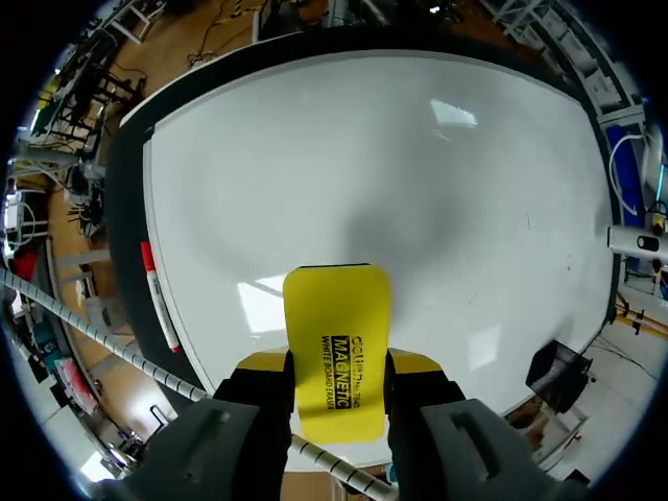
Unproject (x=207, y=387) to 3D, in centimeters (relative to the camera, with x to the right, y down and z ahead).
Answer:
(-17.5, 17.5, 21.4)

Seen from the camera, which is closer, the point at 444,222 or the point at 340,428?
the point at 340,428

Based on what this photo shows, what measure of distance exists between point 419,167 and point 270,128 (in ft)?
0.489

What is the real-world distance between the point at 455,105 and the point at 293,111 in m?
0.178

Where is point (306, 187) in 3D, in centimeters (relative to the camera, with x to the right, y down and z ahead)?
(-3.0, -6.1, 19.1)

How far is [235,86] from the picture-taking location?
0.175 m

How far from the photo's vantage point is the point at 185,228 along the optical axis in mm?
192

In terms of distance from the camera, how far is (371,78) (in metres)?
0.177

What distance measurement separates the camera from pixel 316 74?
176 millimetres

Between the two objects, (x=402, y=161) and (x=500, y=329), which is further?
(x=500, y=329)

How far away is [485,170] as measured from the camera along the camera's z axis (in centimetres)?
18.9

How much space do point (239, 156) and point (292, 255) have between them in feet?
0.372

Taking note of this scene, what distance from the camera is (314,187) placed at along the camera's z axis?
19.1 cm

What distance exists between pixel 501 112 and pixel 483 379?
0.357 m

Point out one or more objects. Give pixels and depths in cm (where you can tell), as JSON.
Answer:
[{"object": "mesh holder", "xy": [555, 377]}, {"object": "eraser", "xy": [336, 334], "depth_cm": 9.2}, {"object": "white board", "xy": [418, 188], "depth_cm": 19.2}]

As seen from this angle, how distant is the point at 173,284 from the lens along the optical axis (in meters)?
0.199

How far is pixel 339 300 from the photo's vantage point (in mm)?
93
